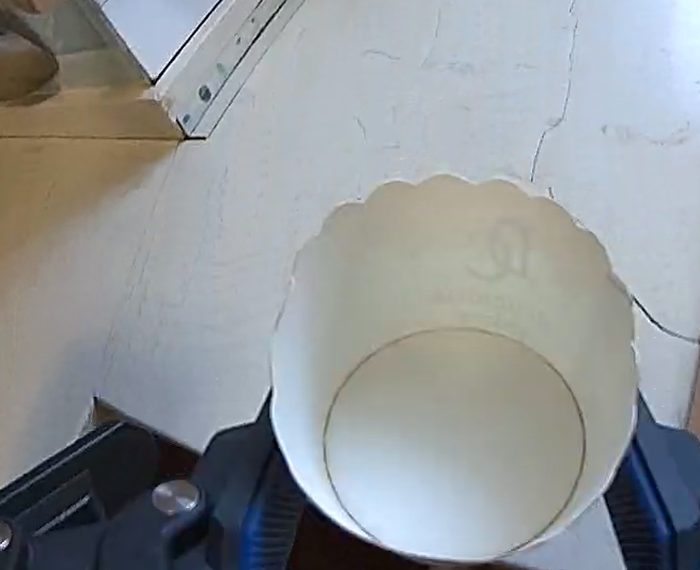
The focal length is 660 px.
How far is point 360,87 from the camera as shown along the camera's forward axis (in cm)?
39.4

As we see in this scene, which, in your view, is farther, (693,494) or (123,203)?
(123,203)

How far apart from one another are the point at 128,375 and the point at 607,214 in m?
0.263

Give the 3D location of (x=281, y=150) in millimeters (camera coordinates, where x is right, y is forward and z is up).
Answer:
(-43, 392, 81)

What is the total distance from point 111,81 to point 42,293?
0.157m

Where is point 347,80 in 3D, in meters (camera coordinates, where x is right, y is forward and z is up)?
(-0.003, 0.404, 0.129)

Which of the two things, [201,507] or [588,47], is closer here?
[201,507]

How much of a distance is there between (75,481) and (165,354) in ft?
0.735

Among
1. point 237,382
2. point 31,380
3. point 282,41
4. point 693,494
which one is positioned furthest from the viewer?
point 282,41

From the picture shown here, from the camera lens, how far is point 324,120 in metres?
0.391

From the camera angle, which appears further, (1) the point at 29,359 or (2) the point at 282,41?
(2) the point at 282,41

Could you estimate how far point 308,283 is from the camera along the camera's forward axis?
10.3 cm

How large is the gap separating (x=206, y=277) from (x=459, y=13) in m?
0.233

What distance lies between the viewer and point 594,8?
1.159 ft

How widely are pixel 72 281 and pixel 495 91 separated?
0.296 metres

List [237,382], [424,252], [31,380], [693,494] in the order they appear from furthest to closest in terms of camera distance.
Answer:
1. [31,380]
2. [237,382]
3. [424,252]
4. [693,494]

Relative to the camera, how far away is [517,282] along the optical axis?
0.334 ft

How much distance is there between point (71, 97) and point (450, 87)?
301 millimetres

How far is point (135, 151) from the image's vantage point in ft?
1.505

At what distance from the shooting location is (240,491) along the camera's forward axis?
90 millimetres

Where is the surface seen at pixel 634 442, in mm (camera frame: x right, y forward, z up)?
(42, 91, -25)

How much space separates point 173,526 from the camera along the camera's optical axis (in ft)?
0.265

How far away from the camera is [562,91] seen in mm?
329
